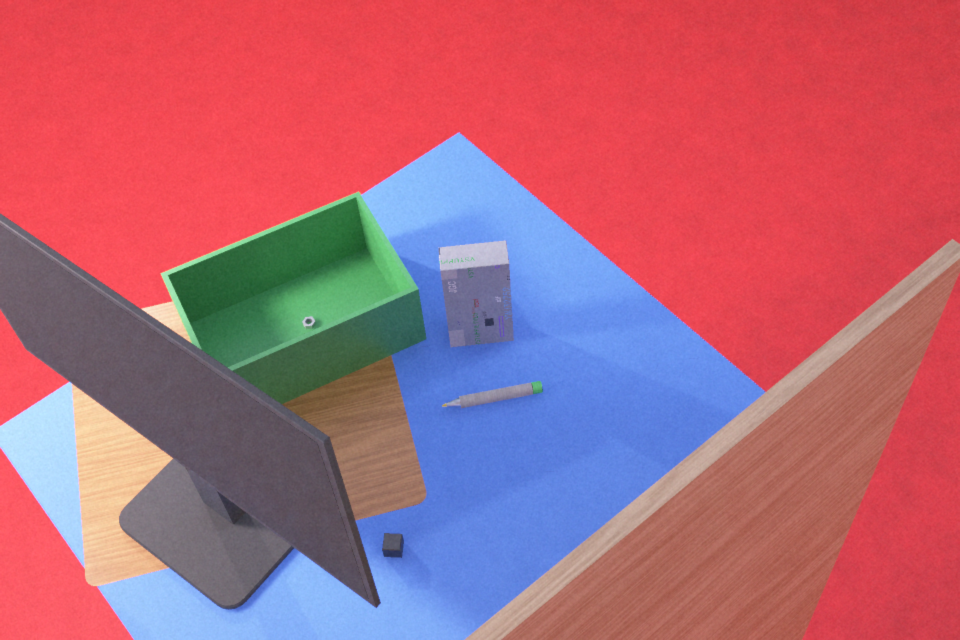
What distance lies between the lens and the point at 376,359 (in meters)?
1.736

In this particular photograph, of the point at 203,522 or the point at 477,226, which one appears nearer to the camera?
the point at 203,522

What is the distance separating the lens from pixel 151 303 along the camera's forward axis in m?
2.837

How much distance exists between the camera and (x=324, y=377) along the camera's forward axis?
5.606ft

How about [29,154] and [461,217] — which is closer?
[461,217]

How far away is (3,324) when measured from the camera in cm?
282.6

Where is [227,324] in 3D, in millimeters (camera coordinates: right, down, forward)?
(-366, 7, 1789)

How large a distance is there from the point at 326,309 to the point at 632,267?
3.868 ft

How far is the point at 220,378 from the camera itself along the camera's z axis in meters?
1.131

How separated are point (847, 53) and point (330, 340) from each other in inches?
80.38

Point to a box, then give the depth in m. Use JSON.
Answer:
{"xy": [477, 293], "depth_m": 1.649}

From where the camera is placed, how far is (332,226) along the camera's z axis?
1784 millimetres

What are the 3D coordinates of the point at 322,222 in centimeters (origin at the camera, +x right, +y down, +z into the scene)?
(-22.6, -14.0, 176.8)

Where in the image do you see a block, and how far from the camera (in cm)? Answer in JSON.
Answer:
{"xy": [393, 545], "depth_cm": 155.0}

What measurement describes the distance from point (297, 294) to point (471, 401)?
326 mm

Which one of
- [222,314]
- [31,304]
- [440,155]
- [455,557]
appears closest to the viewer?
[31,304]

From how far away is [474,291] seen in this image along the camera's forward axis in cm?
164.5

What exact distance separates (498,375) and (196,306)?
17.62 inches

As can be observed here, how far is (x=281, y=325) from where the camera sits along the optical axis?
70.17 inches
